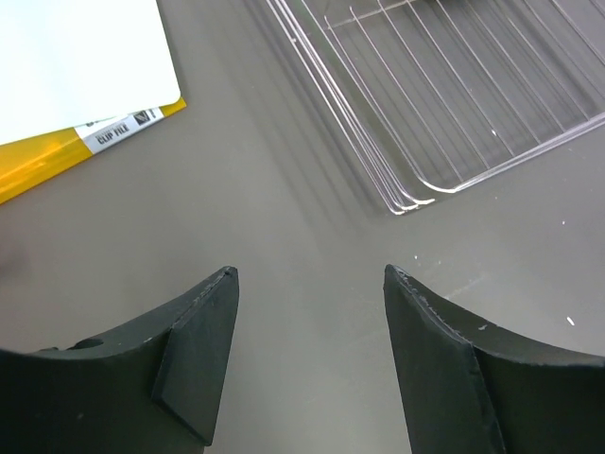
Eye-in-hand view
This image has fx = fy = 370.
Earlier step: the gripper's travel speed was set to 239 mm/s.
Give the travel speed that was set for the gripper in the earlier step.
239 mm/s
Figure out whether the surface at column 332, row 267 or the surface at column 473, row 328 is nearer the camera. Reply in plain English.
Of the surface at column 332, row 267 and the surface at column 473, row 328, the one nearer the lens is the surface at column 473, row 328.
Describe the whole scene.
Two dark gripper fingers reach in from the bottom over a plain grey surface. A metal wire rack or basket sits at the upper right, and a flat white item lies over a yellow item with a printed label at the upper left.
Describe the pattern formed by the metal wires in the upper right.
Rows of thin parallel bars
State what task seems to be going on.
The open gripper is above a grey surface near a wire rack, perhaps about to move something, but the exact task is not clear.
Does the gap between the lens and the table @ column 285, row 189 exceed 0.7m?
No.
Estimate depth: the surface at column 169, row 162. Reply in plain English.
In this image, the depth of the surface at column 169, row 162 is roughly 0.332m.
